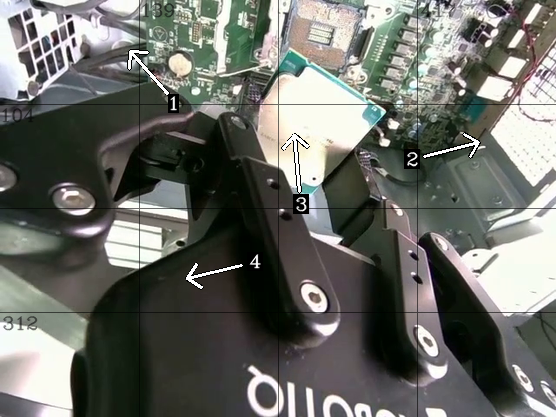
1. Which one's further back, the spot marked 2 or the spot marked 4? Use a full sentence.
Between the spot marked 2 and the spot marked 4, the greater distance from the camera belongs to the spot marked 2.
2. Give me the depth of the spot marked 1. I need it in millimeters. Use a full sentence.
From the viewpoint of this photo, the spot marked 1 is 295 mm away.
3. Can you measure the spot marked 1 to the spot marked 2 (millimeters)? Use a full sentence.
The distance separating the spot marked 1 and the spot marked 2 is roughly 322 mm.
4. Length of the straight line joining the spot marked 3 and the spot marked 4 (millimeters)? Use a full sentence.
The estimated distance from the spot marked 4 to the spot marked 3 is 94 mm.
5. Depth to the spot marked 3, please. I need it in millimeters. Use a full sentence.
Along the camera's viewing axis, the spot marked 3 is 145 mm out.
